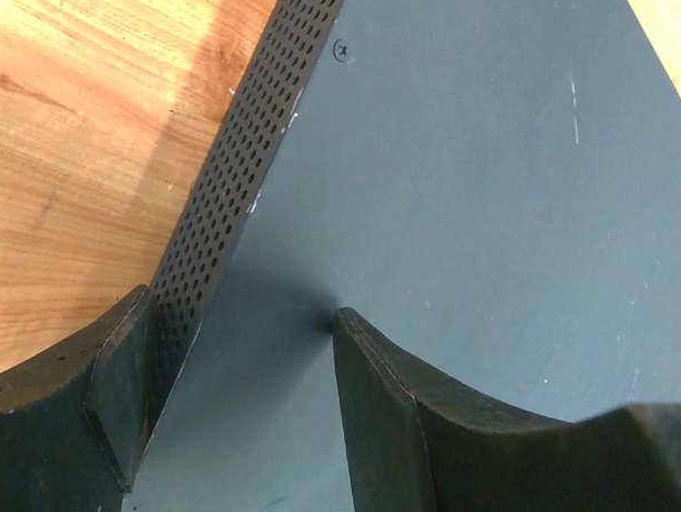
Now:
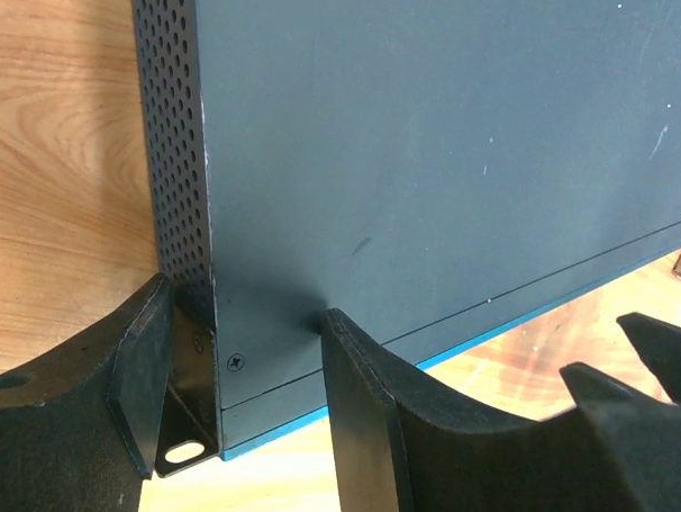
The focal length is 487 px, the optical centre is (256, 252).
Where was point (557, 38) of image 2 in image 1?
[486, 263]
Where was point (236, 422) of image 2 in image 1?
out of view
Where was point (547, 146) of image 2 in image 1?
[484, 353]
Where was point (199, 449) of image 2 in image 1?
out of view
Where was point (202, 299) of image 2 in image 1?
moved
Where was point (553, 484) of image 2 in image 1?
on the gripper
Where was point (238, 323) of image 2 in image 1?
moved
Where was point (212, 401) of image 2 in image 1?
moved
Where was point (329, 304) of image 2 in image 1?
moved
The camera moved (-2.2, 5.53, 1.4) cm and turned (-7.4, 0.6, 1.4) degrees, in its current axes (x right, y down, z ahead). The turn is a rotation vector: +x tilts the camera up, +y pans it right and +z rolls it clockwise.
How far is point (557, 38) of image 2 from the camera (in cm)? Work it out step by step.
Match in image 1: (486, 263)
Lens distortion: small
With the camera's turn undone = (486, 263) rotated by (7.4, -0.6, -1.4) degrees = (481, 194)
Shift in y = 194 - 38 = 156 px
Pixels from centre = 194 - 252 = -58 px
Depth = (focal length * move down - pixels from centre * move ahead) / shift = (487 * 5.53 - (-58) * 1.4) / 156 = (2693.11 - (-81.2)) / 156 = 2774.31 / 156 = 17.8 cm
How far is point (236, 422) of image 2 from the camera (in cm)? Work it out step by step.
Match in image 1: out of view, so can't triangulate
Depth by eye ~ 14.3 cm
